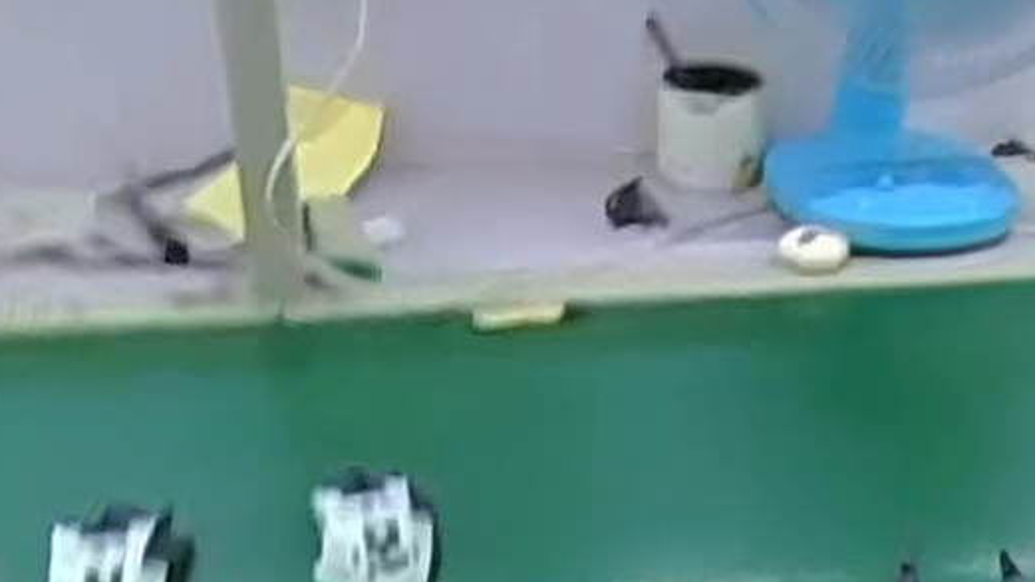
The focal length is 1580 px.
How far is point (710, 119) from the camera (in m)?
1.351
